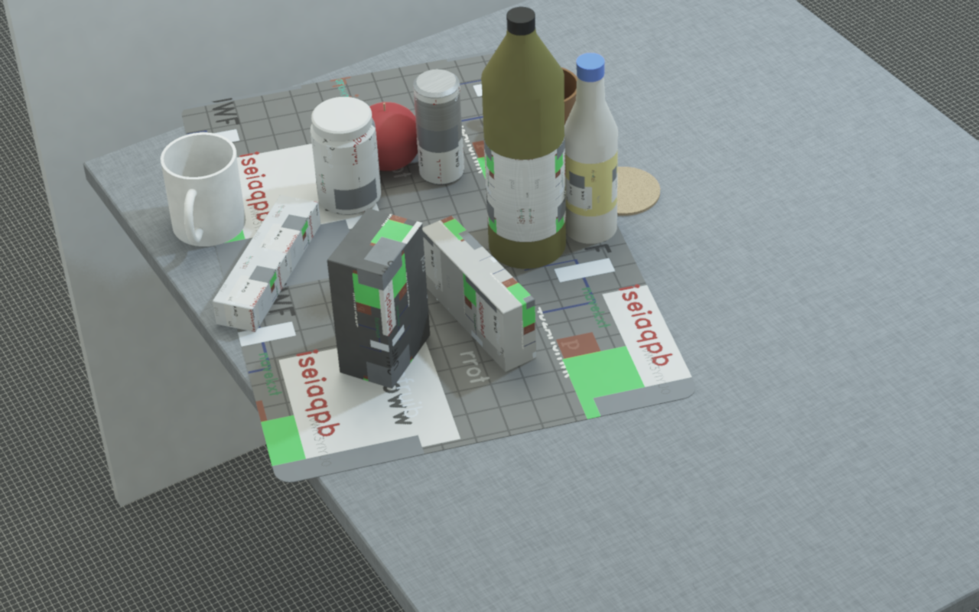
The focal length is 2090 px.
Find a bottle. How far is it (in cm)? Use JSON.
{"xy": [524, 148], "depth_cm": 222.4}
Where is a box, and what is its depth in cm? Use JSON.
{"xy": [479, 294], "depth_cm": 219.2}
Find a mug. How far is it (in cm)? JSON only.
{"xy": [203, 189], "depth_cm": 233.1}
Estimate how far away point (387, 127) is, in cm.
242.5
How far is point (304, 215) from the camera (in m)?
2.367
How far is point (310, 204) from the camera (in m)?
2.381
